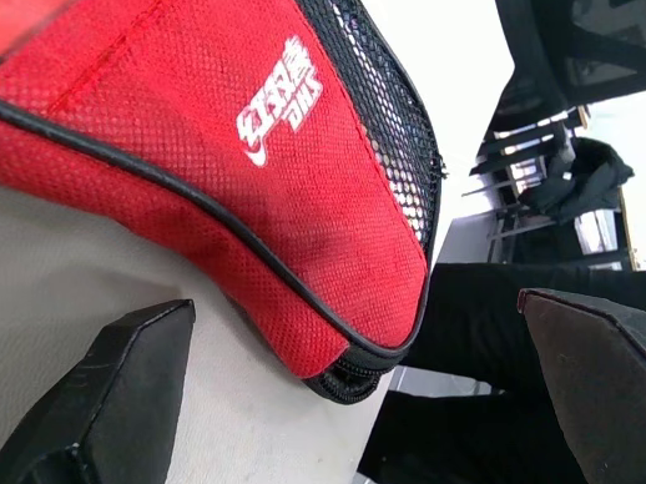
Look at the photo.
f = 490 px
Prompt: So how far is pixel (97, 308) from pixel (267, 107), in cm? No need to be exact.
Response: about 6 cm

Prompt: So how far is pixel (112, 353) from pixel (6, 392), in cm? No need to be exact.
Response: about 3 cm

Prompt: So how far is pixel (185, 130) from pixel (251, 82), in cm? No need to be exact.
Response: about 3 cm

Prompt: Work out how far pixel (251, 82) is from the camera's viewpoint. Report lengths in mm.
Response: about 109 mm

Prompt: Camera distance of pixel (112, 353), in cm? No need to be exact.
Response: about 7 cm

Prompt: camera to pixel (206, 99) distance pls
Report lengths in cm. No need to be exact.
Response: about 10 cm

